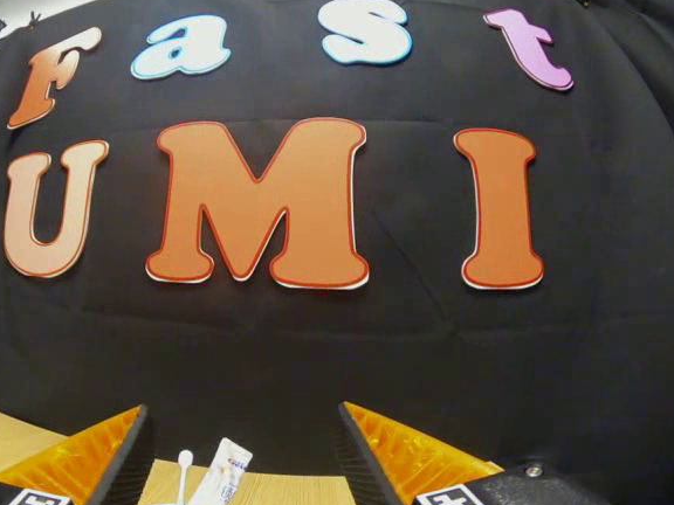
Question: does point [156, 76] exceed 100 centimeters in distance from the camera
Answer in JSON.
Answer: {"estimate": false}

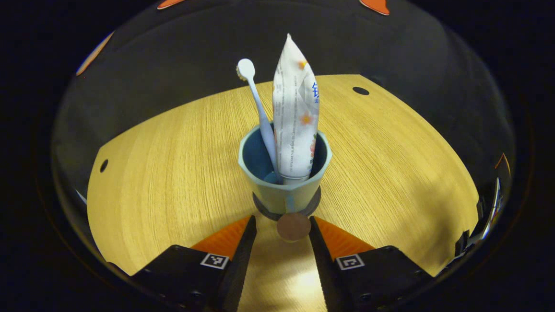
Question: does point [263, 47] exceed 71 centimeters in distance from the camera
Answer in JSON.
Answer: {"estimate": false}

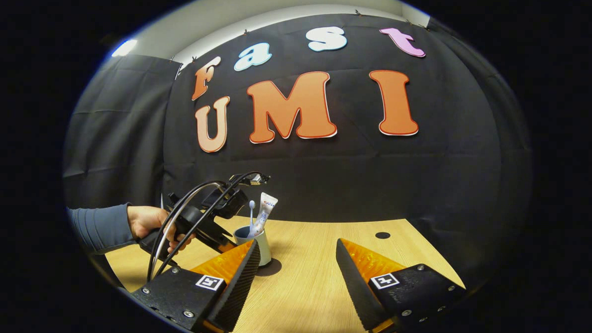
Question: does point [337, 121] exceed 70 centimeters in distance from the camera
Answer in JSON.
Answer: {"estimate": false}

